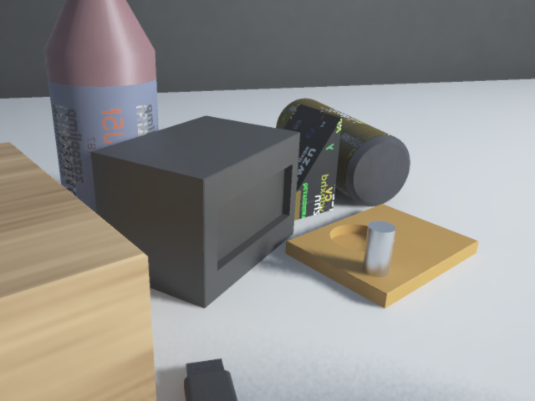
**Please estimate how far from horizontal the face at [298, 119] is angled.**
53 degrees

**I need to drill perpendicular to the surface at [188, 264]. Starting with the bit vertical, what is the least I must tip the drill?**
90 degrees

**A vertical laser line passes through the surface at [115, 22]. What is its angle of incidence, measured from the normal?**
62 degrees

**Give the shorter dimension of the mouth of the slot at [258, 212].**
3 centimeters

